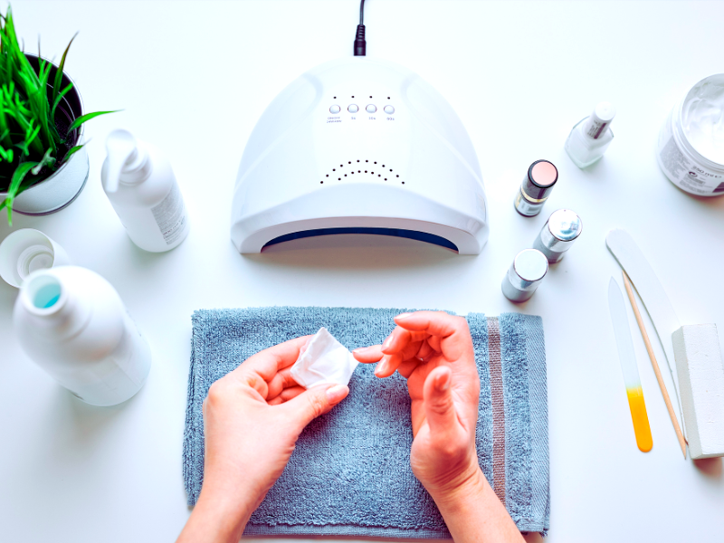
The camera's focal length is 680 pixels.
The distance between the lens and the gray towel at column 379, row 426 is 53 centimetres.
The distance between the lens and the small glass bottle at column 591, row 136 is 55 centimetres.
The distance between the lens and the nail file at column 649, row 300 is 56 centimetres.
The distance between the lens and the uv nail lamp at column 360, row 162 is 51 centimetres.
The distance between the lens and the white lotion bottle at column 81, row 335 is 42 centimetres.
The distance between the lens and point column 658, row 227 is 58 centimetres.
